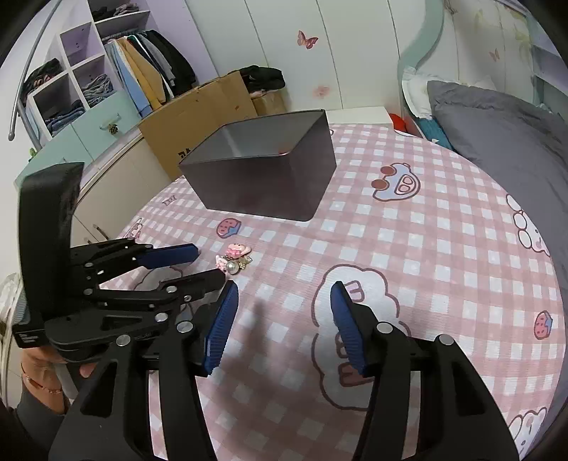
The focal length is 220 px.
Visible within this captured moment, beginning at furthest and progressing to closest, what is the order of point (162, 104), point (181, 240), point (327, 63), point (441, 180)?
point (327, 63) > point (162, 104) > point (181, 240) > point (441, 180)

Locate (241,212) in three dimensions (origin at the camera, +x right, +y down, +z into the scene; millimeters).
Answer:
(-42, -19, 224)

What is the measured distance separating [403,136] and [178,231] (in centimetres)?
30.9

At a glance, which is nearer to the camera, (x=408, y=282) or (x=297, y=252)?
(x=408, y=282)

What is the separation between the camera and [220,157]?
17.7cm

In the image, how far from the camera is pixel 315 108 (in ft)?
4.004

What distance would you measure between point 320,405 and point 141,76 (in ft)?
4.339

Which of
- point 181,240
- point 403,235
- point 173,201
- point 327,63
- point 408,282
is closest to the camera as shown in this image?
point 408,282

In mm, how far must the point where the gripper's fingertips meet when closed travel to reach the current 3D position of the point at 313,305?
24

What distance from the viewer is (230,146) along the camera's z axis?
188 mm

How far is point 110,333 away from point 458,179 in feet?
0.977

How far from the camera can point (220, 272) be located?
0.162 m

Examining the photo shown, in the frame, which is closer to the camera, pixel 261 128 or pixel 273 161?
pixel 273 161

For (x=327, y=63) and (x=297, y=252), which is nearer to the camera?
(x=297, y=252)

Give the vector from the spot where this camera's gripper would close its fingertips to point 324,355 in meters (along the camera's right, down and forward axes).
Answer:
(0.023, 0.036, -0.016)

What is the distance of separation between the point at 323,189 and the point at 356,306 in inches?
5.25

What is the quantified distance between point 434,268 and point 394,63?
1314 mm

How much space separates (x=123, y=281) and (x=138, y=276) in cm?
3.0

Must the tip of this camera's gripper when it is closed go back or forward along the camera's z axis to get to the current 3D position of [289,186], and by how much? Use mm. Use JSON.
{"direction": "forward", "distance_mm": 36}

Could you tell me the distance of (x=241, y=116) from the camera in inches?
33.25

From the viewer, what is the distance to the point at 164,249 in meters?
0.175

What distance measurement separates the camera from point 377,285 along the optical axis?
0.432 ft

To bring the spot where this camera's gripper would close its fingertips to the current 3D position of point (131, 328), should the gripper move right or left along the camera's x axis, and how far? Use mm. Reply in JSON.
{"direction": "left", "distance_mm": 77}

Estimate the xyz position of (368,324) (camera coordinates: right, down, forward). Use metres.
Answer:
(0.035, 0.038, 0.080)

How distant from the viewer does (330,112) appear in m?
1.178

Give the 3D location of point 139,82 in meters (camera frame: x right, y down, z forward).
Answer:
(-0.733, -0.759, 0.750)

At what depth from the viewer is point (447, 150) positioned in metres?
0.199
